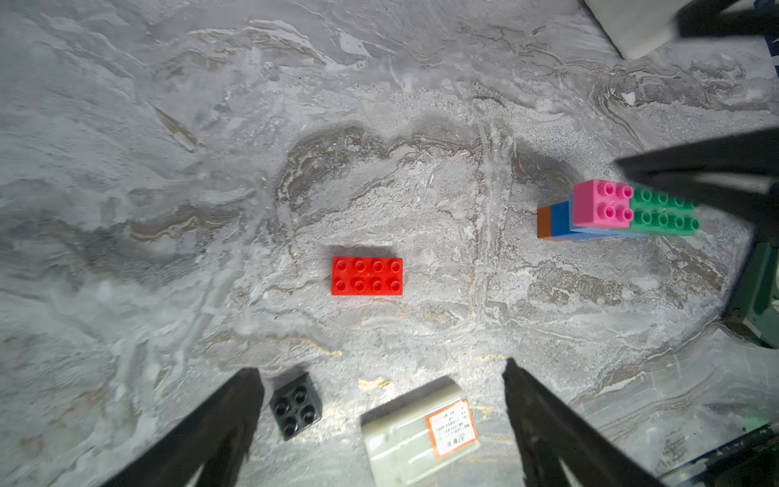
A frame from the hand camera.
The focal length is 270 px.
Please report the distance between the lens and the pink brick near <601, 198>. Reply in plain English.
The depth is 0.203 m.
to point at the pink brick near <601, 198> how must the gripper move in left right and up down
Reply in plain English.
Jog 0.163 m right and 0.016 m up.
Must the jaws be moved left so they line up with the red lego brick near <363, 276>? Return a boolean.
true
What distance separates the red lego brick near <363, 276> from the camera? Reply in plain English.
Approximately 0.238 m.
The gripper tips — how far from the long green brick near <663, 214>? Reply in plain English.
approx 0.252 m
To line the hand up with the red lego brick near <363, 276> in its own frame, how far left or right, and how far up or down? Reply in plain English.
Move 0.018 m left and 0.053 m down.
